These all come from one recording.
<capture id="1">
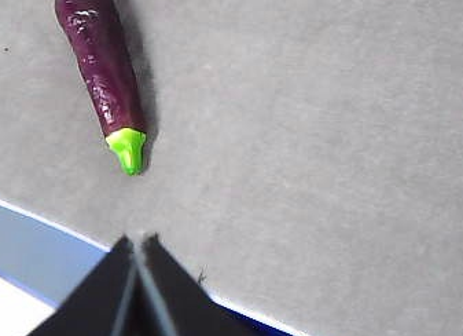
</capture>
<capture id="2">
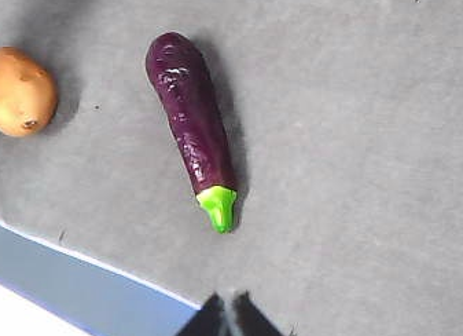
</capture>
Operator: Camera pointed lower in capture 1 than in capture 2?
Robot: yes
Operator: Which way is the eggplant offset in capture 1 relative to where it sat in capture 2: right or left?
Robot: left
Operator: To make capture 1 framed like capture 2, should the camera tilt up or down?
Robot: up
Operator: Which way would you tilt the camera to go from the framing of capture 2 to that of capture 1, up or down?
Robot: down
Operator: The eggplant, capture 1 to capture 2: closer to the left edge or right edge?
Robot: right edge
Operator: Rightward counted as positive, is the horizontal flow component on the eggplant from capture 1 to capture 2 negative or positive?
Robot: positive
